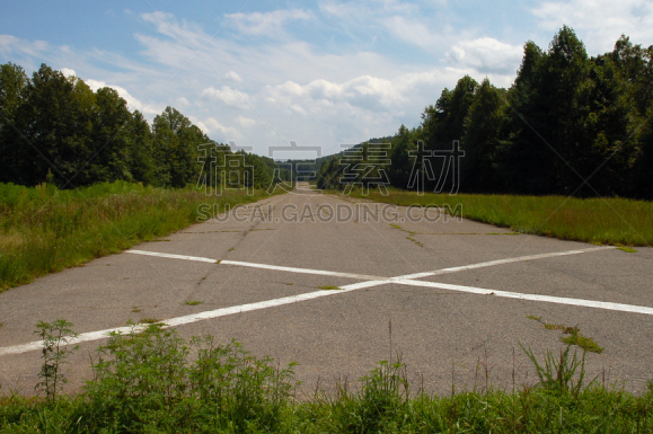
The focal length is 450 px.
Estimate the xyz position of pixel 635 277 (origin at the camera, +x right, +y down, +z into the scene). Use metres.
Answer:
(5.01, 0.97, 7.27)

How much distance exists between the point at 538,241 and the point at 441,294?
679cm

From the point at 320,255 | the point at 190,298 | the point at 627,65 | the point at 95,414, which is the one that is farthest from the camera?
the point at 627,65

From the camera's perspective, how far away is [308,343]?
4.38 meters

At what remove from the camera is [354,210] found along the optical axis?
85.8 ft

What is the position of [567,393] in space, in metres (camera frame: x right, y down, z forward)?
(1.57, 1.14, 2.98)

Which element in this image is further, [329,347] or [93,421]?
[329,347]

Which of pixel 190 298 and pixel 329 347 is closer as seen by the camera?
pixel 329 347

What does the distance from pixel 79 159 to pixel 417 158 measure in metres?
45.6

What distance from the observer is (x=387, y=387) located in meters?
3.05

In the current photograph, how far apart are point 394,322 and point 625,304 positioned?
121 inches

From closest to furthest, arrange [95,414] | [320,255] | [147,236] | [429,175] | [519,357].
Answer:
[95,414] < [519,357] < [320,255] < [147,236] < [429,175]

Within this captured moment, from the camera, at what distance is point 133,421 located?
104 inches

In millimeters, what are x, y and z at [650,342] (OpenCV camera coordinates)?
(3114, 1195, 4360)

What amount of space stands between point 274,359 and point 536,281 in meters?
4.90

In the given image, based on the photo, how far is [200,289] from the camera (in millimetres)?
6650

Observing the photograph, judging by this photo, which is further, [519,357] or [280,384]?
[519,357]

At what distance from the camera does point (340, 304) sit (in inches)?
227

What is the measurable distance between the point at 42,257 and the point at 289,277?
425 cm

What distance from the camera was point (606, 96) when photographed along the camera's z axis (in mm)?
35901

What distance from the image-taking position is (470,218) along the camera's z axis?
19.1m

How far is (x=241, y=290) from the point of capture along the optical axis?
21.6ft

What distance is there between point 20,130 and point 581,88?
6009 cm
